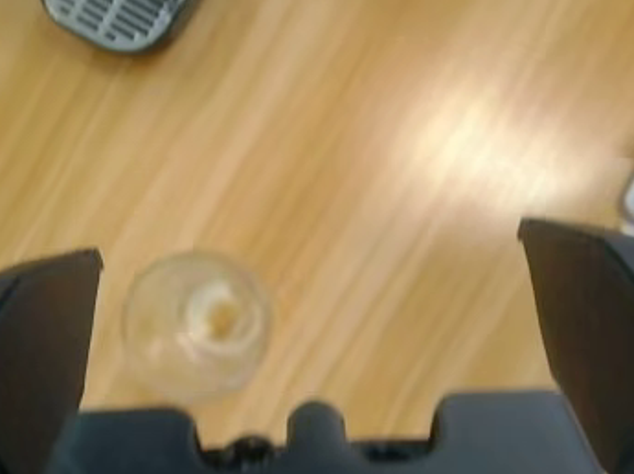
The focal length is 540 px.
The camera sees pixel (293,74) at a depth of 35 centimeters.
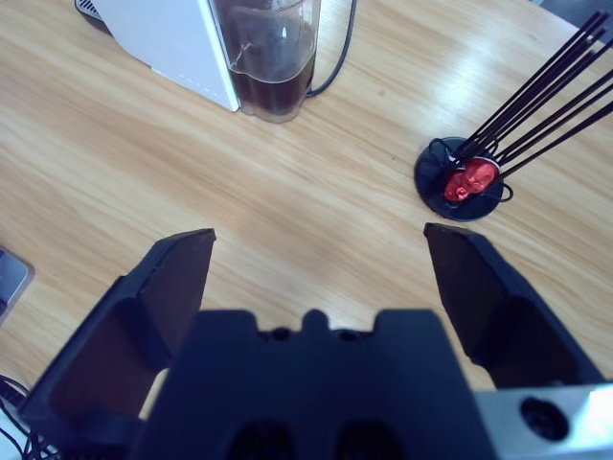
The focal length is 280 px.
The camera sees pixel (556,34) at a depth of 42 centimeters.
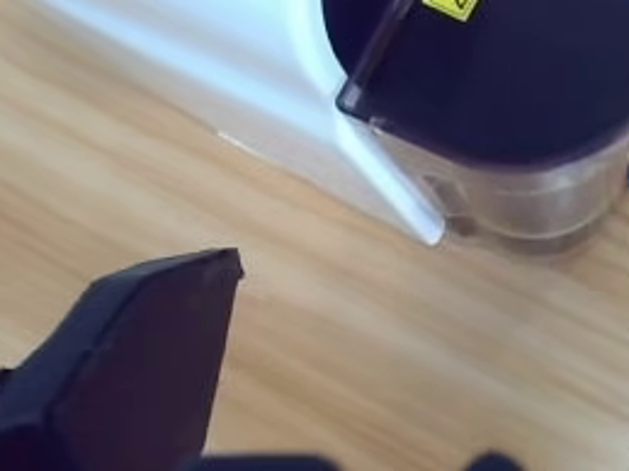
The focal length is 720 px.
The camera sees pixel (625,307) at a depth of 30 centimeters.
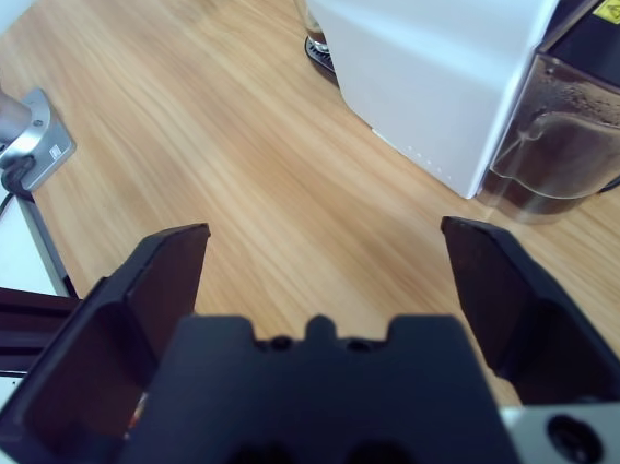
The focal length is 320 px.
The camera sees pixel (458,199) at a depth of 30 centimeters.
